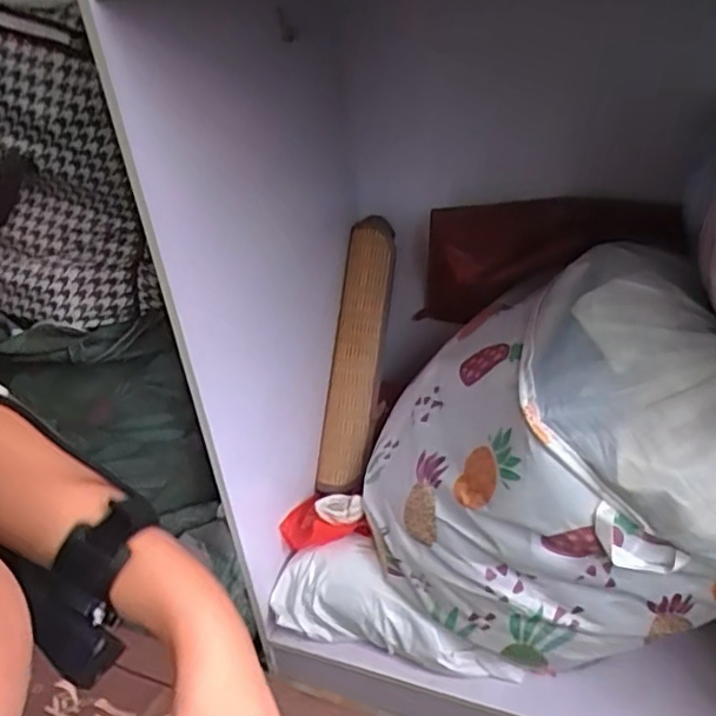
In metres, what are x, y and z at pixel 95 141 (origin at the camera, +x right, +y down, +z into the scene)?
(-0.300, -0.247, 0.770)

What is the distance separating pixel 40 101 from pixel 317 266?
22.32 inches

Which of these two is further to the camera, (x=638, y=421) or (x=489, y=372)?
(x=489, y=372)

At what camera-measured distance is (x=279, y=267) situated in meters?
1.267

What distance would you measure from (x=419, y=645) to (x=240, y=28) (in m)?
1.014

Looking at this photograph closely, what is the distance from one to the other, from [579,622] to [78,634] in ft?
2.236

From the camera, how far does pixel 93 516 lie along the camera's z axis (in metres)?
0.375

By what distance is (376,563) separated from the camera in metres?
1.029

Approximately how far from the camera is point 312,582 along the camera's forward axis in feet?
3.428

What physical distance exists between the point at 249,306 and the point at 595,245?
2.061 feet

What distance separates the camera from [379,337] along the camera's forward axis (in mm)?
1175

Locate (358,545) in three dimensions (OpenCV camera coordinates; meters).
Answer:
(0.001, 0.292, 1.045)

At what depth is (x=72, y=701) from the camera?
553 millimetres

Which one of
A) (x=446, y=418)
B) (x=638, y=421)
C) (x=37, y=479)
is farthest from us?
(x=446, y=418)

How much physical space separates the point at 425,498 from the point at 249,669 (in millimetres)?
566

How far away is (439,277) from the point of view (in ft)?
3.907

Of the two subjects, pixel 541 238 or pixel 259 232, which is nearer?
pixel 541 238

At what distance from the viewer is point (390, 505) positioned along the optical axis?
98.2 centimetres

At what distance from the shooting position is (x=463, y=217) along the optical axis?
1.046 m

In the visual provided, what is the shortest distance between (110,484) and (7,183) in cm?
62.9

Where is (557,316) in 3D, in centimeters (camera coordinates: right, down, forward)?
(23.7, -5.0, 79.7)

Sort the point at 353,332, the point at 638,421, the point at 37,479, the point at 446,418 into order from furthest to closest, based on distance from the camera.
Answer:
the point at 353,332 > the point at 446,418 > the point at 638,421 > the point at 37,479

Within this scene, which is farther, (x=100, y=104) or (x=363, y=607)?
(x=363, y=607)
